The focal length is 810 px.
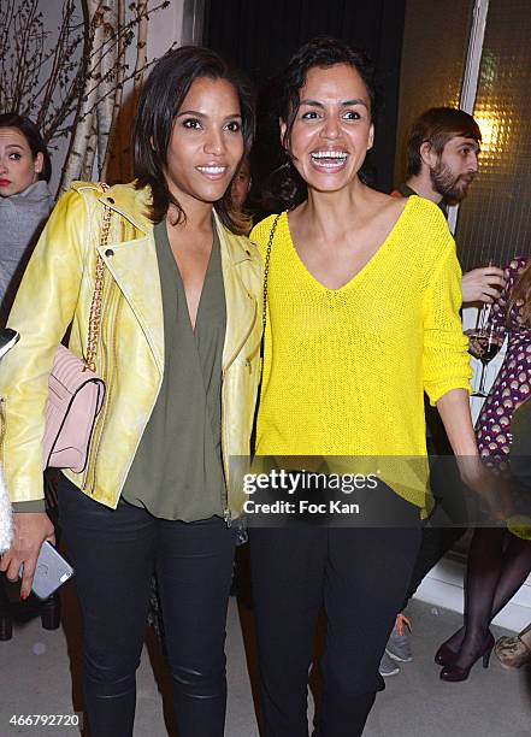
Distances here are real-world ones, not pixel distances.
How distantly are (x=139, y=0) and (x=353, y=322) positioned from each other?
2.90 metres

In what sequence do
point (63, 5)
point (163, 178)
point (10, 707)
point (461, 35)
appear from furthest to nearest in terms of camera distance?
point (63, 5), point (461, 35), point (10, 707), point (163, 178)

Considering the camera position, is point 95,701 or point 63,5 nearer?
point 95,701

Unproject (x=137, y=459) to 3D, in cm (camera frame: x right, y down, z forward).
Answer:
(-24, 17, 154)

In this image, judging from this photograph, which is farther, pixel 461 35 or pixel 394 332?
pixel 461 35

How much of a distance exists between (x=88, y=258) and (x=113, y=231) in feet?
0.22

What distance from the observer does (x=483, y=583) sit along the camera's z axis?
2721 mm

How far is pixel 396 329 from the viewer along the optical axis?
1.59 m

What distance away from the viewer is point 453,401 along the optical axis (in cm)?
168

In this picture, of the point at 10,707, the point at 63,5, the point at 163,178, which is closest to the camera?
the point at 163,178

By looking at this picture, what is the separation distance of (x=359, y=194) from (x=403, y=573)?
2.59ft

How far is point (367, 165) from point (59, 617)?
5.96ft

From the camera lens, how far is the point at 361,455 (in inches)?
63.9

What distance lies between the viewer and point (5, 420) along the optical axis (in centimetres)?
147

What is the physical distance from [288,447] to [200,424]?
0.21 meters

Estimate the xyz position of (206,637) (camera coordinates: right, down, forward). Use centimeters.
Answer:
(-12, 56, 168)

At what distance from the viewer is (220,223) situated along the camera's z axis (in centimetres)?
168

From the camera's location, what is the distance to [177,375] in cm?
153

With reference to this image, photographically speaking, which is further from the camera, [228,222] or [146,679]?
[146,679]

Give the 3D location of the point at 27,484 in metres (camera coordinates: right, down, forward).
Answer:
(-0.43, 0.21, 1.47)

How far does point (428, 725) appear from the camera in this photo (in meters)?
2.35

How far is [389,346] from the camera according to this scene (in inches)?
62.6

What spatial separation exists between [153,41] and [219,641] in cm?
309
